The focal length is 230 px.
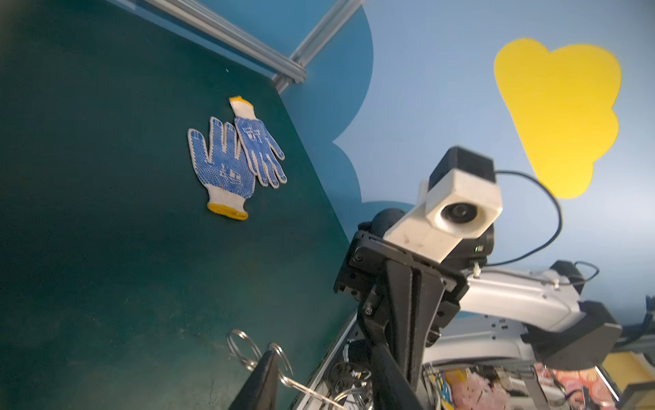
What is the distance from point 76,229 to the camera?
10.17 inches

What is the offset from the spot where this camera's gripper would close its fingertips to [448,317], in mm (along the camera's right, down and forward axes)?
(109, 20, 101)

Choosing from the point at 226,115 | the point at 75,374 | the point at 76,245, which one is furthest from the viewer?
the point at 226,115

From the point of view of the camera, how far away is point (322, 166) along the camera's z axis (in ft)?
2.576

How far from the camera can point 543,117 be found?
1.713 ft

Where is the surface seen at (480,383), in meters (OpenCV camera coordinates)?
(0.605, 0.547, 0.871)

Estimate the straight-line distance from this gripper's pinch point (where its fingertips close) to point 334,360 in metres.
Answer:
0.452

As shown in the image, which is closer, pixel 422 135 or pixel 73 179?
pixel 73 179

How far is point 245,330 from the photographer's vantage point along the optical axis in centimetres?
37.1

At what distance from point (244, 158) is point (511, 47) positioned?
64.2 centimetres

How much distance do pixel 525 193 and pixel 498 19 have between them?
1.237 ft

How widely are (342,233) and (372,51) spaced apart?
494 mm

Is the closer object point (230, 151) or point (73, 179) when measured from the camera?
point (73, 179)

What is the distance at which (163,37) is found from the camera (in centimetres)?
45.4

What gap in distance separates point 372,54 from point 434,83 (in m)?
0.191

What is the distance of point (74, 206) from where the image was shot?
264mm

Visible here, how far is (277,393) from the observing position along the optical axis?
1.240ft

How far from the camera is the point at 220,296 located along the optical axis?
36.0 centimetres

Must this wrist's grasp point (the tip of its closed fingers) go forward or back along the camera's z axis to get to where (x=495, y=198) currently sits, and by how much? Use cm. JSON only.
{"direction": "forward", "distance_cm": 3.5}

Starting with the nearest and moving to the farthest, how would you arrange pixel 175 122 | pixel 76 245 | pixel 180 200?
pixel 76 245 < pixel 180 200 < pixel 175 122

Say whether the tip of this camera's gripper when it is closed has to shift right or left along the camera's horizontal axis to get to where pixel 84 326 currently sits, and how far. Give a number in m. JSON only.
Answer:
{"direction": "left", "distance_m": 0.246}

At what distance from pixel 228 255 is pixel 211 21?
0.434 m

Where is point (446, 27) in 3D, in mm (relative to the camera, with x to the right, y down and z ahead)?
(301, -457, 559)

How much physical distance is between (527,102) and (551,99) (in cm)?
4.1

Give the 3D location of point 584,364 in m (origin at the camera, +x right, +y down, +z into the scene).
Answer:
(0.336, 0.160, 0.292)

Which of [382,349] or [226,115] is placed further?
[226,115]

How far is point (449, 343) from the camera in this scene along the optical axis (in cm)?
40.3
